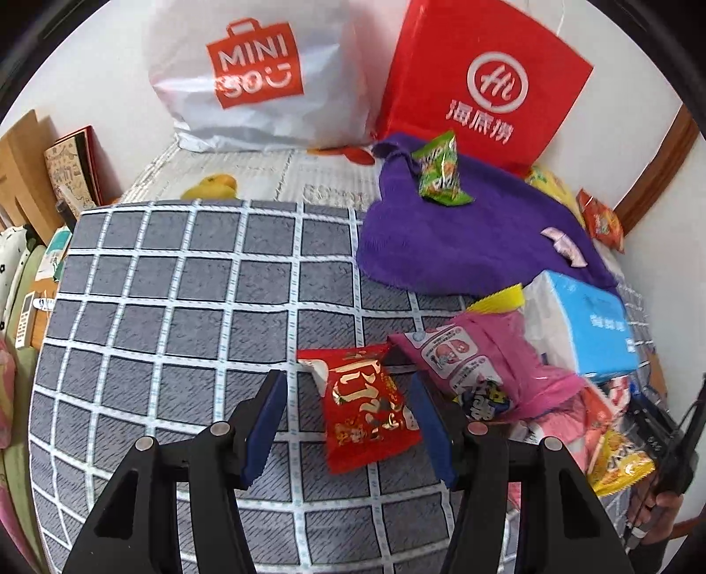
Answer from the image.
Estimate depth: the surface at (x=248, y=153). I need it in millimeters. Answer: 259 mm
Estimate depth: the surface at (x=273, y=350). I need it in millimeters. Answer: 153 mm
Estimate depth: the surface at (x=255, y=441). I need it in millimeters. Answer: 72 mm
Estimate depth: the surface at (x=182, y=273). I need it in millimeters. Answer: 162 mm
Estimate depth: the surface at (x=217, y=141). I need it in millimeters. Answer: 243 mm
Estimate depth: the surface at (x=300, y=207). I need it in millimeters. Answer: 205 mm
how far between the surface at (x=273, y=350) and the surface at (x=217, y=141)
I need it in millimeters. Answer: 255 mm
From the camera, how far is the surface at (x=354, y=514) in millimeters? Answer: 114 mm
